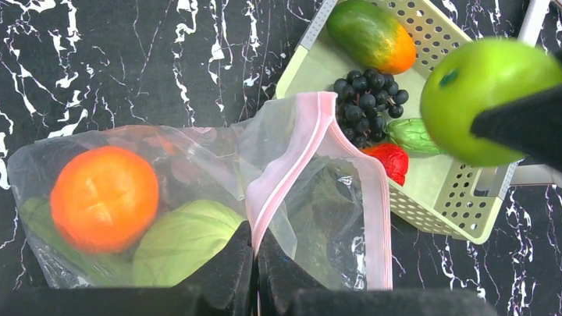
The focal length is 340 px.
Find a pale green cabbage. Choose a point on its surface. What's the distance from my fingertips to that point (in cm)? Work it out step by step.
Where the fingertips would meet: at (254, 230), depth ≈ 14.9 cm
Pale green cabbage: at (407, 132), depth ≈ 38.9 cm
Forward = object depth - fingertip depth = 38.9 - 14.9 = 24.0 cm
Right of the fingertips ≈ 17.3 cm
Down from the fingertips ≈ -8.5 cm
Straight-line distance = √(forward² + right² + down²) = √(24.0² + 17.3² + (-8.5)²) = 30.8 cm
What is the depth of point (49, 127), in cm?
32.0
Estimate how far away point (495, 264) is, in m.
0.495
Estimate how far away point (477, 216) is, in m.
0.392
